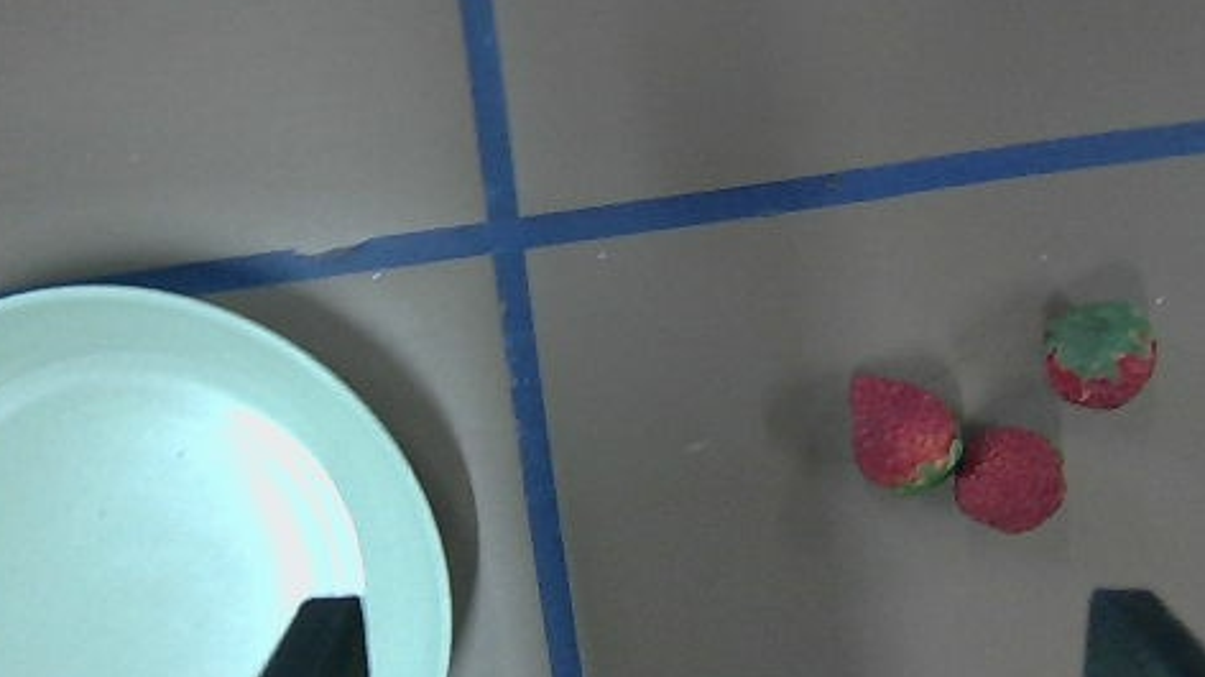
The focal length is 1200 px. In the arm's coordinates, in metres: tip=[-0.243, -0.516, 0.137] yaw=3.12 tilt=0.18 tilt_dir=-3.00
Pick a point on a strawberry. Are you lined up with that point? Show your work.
Strawberry: pixel (905, 427)
Going straight down, the gripper lands at: (579, 356)
Gap right in the image ≈ 0.090 m
Gap up in the image ≈ -0.021 m
Image right, in the arm's axes = (cos(yaw), sin(yaw)) = (cos(3.12), sin(3.12)) = (-1.000, 0.022)
Image up, in the arm's axes = (-sin(yaw), cos(yaw)) = (-0.022, -1.000)
Move = gap right × image right + gap up × image up = 0.090 × (-1.000, 0.022) + (-0.021) × (-0.022, -1.000) = (-0.090, 0.023) m
Goal = tip + move = (-0.243, -0.516) + (-0.090, 0.023) = (-0.333, -0.493) m
Length of the move = √((-0.090)² + 0.023²) = 0.093 m
Lined up (within 0.02 m)? 0.093 ≥ 0.02, so no
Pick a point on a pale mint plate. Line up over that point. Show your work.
Pale mint plate: pixel (75, 504)
Going straight down, the gripper lands at: (579, 356)
Gap right in the image ≈ -0.138 m
Gap up in the image ≈ -0.035 m
Image right, in the arm's axes = (cos(yaw), sin(yaw)) = (cos(3.12), sin(3.12)) = (-1.000, 0.022)
Image up, in the arm's axes = (-sin(yaw), cos(yaw)) = (-0.022, -1.000)
Move = gap right × image right + gap up × image up = -0.138 × (-1.000, 0.022) + (-0.035) × (-0.022, -1.000) = (0.139, 0.032) m
Goal = tip + move = (-0.243, -0.516) + (0.139, 0.032) = (-0.104, -0.484) m
Length of the move = √(0.139² + 0.032²) = 0.143 m
Lined up before the move (within 0.02 m)? 0.143 ≥ 0.02, so no
